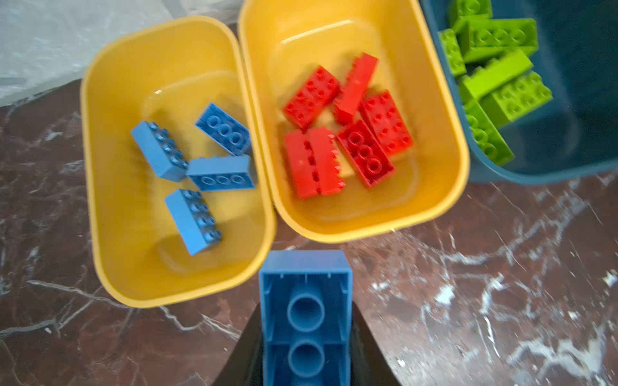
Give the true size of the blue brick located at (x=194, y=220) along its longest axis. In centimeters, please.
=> 6.5cm
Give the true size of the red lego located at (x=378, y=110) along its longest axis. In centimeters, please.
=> 6.1cm
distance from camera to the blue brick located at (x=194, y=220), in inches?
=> 8.7in
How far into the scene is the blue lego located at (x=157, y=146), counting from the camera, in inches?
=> 9.2in
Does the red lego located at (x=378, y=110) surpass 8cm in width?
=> no
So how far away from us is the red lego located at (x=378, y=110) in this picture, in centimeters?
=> 23.1cm
